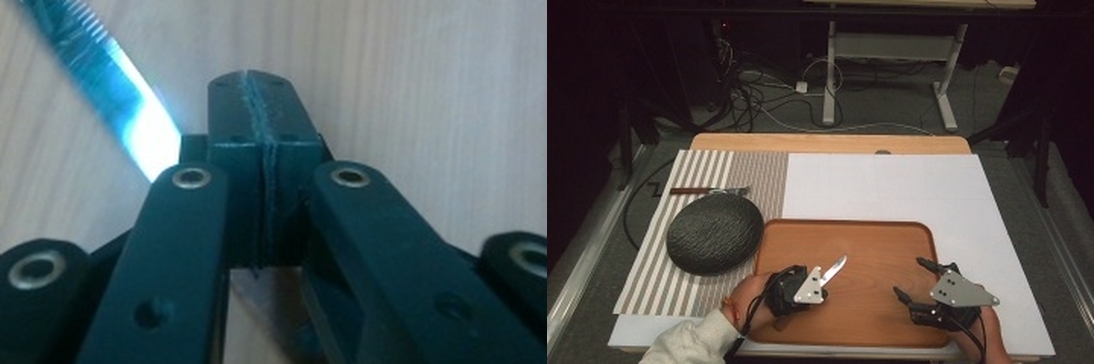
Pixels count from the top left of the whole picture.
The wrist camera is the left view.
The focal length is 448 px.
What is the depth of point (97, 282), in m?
0.064
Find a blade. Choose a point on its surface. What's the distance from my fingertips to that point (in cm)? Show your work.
Where the fingertips would meet: at (242, 121), depth ≈ 10.8 cm
Blade: at (83, 52), depth ≈ 12.6 cm
Ahead = object depth - fingertip depth = 12.6 - 10.8 = 1.8 cm
Right of the fingertips ≈ -4.4 cm
Down from the fingertips ≈ -2.0 cm
Straight-line distance = √(ahead² + right² + down²) = √(1.8² + (-4.4)² + (-2.0)²) = 5.2 cm
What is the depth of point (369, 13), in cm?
11.2
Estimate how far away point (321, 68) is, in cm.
11.0
